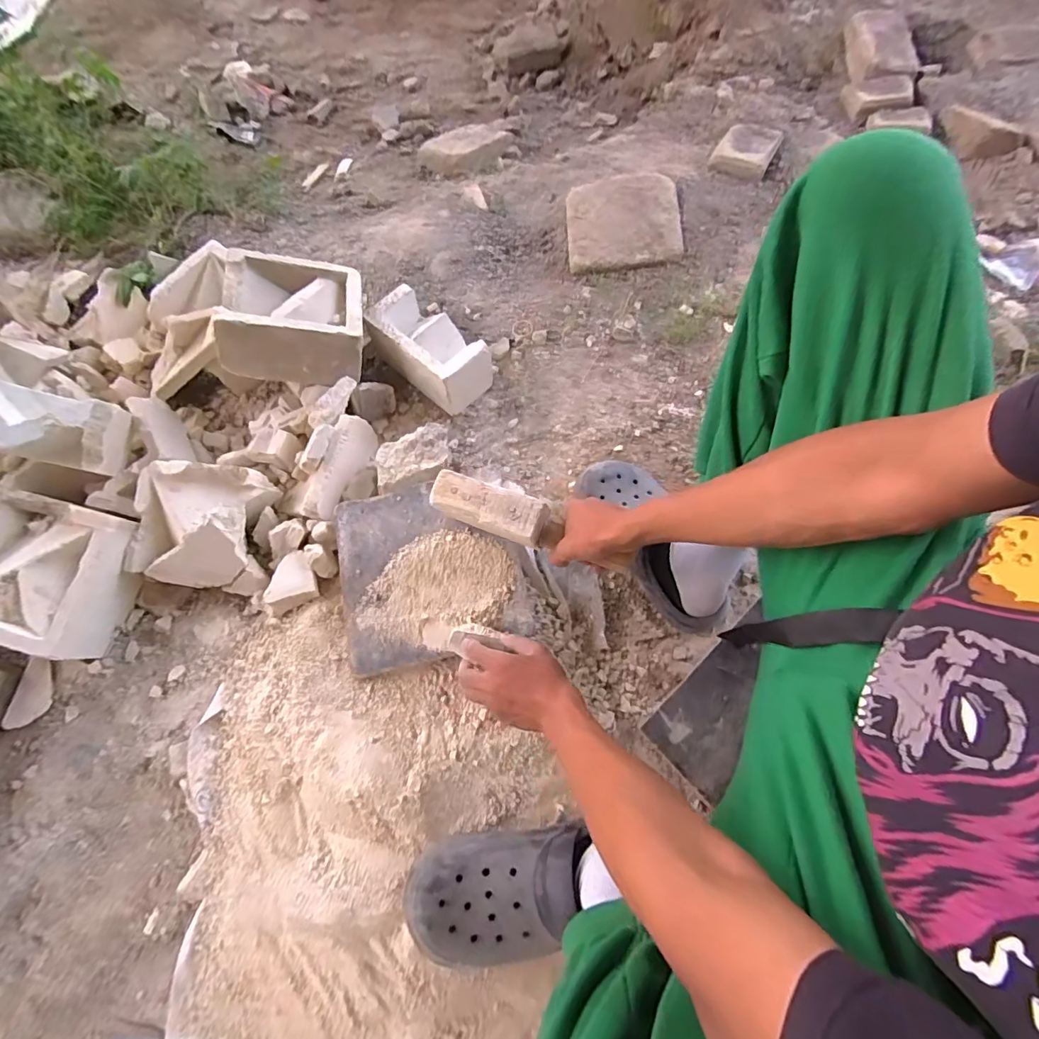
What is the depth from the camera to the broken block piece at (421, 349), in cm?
82.3
